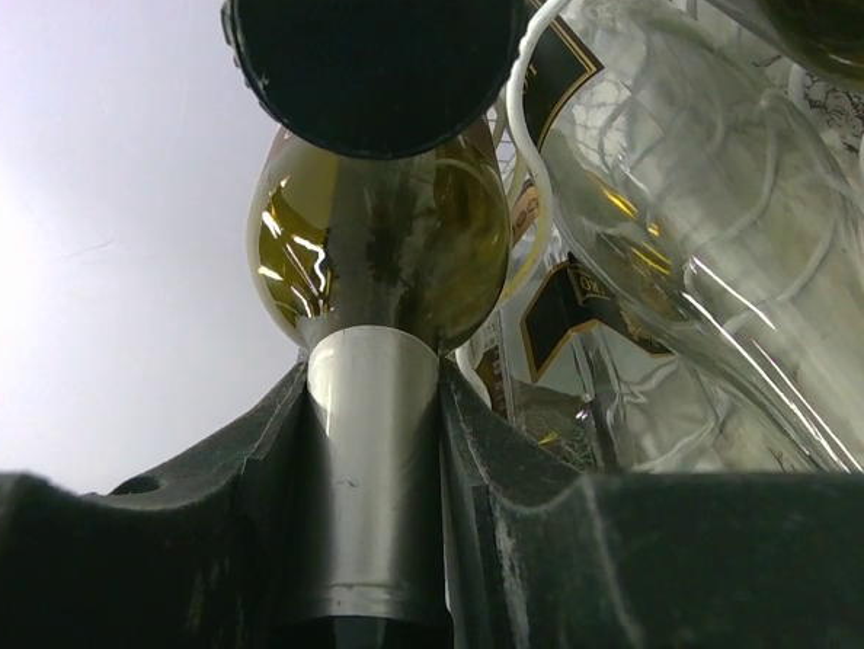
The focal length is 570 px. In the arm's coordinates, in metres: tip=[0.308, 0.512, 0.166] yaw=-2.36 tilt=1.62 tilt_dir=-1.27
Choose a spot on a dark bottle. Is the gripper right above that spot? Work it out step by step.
Dark bottle: at (374, 51)
Spot straight below the gripper: (743, 406)
Offset right in the image ≈ 0.077 m, ignoring height (the point only appears left of the landing spot because of the viewpoint)
Offset up in the image ≈ -0.040 m, ignoring height (the point only appears above the landing spot because of the viewpoint)
Image right, in the arm's axes = (cos(yaw), sin(yaw)) = (cos(-2.36), sin(-2.36)) = (-0.710, -0.704)
Image up, in the arm's axes = (-sin(yaw), cos(yaw)) = (0.704, -0.710)
Move = offset right * image right + offset up * image up = 0.077 * (-0.710, -0.704) + (-0.040) * (0.704, -0.710) = (-0.083, -0.026) m
Target = tip + move = (0.308, 0.512) + (-0.083, -0.026) = (0.225, 0.486) m
Distance to move = sqrt((-0.083)^2 + (-0.026)^2) = 0.087 m
Lined up (within 0.02 m)? 0.087 >= 0.02, so no
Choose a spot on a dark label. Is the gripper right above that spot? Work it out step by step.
Dark label: at (562, 66)
Spot straight below the gripper: (743, 406)
Offset right in the image ≈ 0.082 m, ignoring height (the point only appears left of the landing spot because of the viewpoint)
Offset up in the image ≈ 0.084 m
Image right, in the arm's axes = (cos(yaw), sin(yaw)) = (cos(-2.36), sin(-2.36)) = (-0.710, -0.704)
Image up, in the arm's axes = (-sin(yaw), cos(yaw)) = (0.704, -0.710)
Move = offset right * image right + offset up * image up = 0.082 * (-0.710, -0.704) + 0.084 * (0.704, -0.710) = (0.001, -0.117) m
Target = tip + move = (0.308, 0.512) + (0.001, -0.117) = (0.309, 0.395) m
Distance to move = sqrt(0.001^2 + (-0.117)^2) = 0.117 m
Lined up (within 0.02 m)? 0.117 >= 0.02, so no
